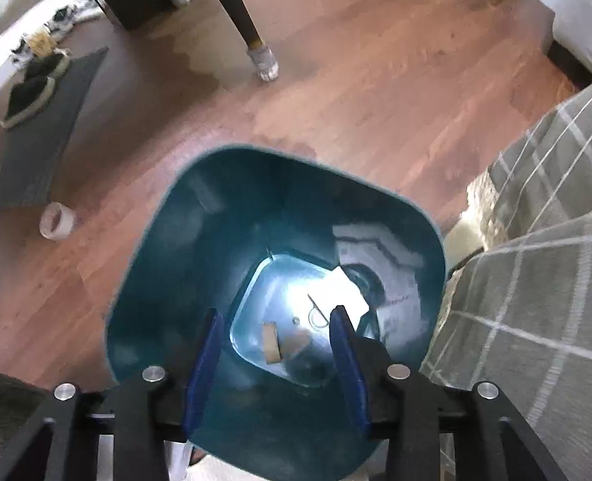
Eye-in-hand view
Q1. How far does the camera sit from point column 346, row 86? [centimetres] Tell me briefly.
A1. From the viewpoint of this photo, point column 346, row 86 is 59.1 centimetres away.

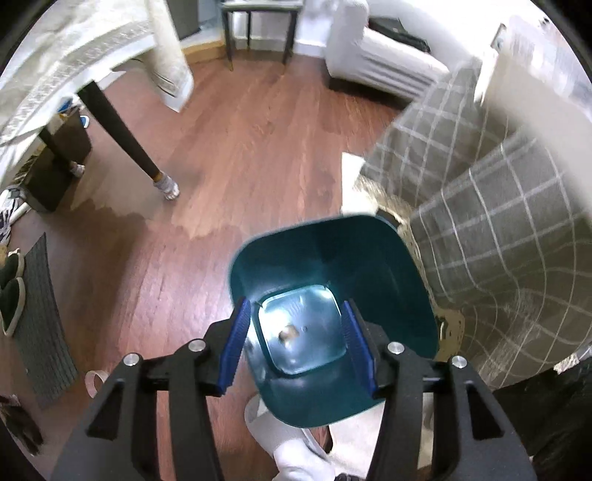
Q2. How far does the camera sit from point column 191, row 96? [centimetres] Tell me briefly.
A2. From the viewpoint of this photo, point column 191, row 96 is 81.6 centimetres away.

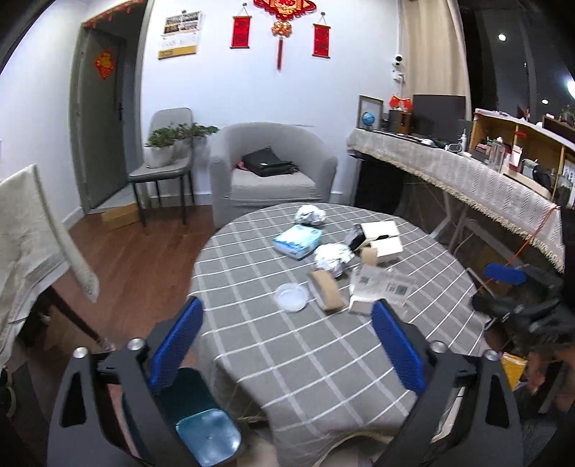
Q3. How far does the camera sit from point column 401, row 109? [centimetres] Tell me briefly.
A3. From the viewpoint of this photo, point column 401, row 109 is 145.2 centimetres away.

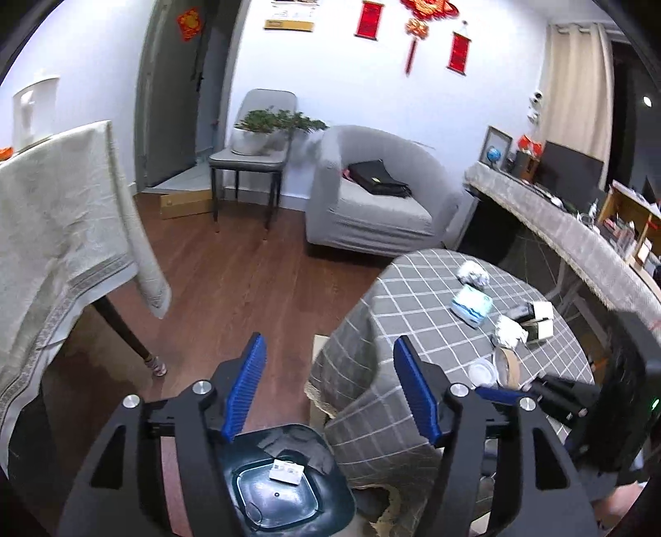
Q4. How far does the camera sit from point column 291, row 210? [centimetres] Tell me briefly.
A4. From the viewpoint of this photo, point column 291, row 210 is 173.6 centimetres away.

